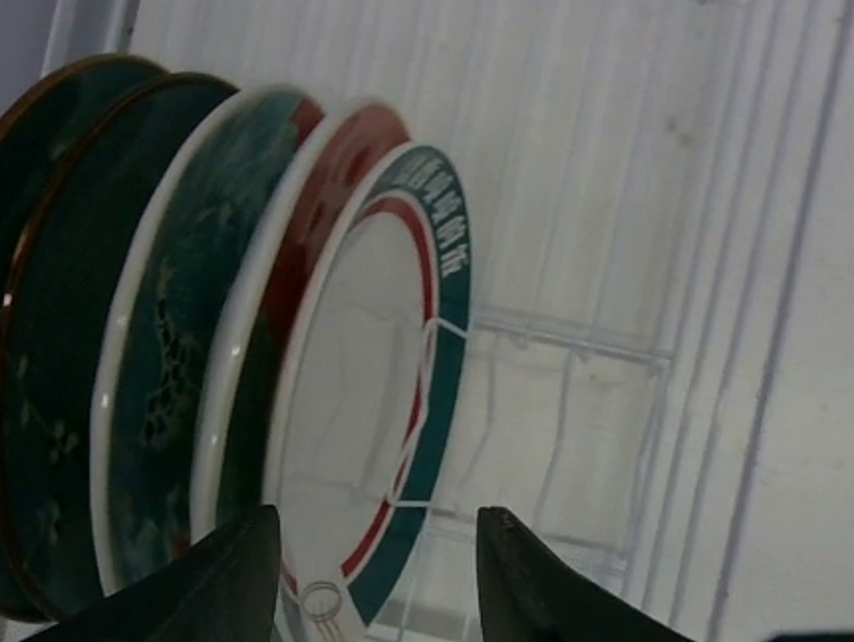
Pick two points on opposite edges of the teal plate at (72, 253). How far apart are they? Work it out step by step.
Real size ≈ 15.3 cm
Edges: (18, 579), (148, 85)
Size in pixels = √((148 − 18)² + (579 − 85)²) = 511 px
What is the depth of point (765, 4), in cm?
39.8
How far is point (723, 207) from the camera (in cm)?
39.8
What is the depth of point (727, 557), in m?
0.396
